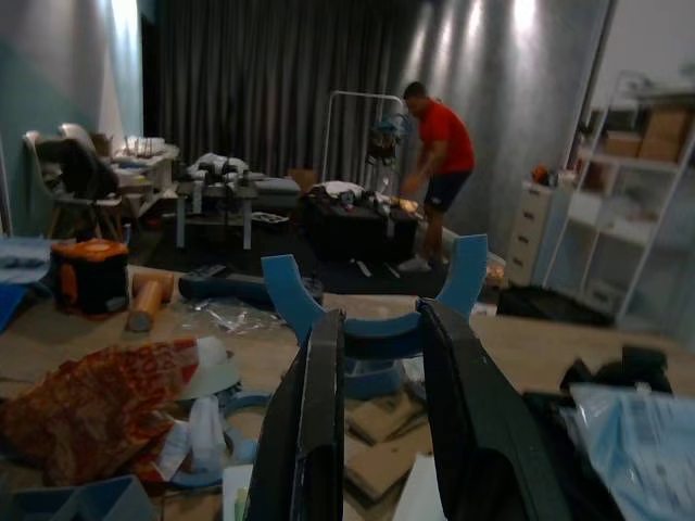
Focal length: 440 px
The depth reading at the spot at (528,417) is 7 cm.
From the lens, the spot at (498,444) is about 7 cm away.
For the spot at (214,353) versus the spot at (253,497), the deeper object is the spot at (214,353).
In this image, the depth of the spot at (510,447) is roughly 6 cm.
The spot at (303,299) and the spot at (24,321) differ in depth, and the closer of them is the spot at (303,299).
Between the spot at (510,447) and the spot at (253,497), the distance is 4 cm.
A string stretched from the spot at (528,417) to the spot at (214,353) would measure 38 cm.
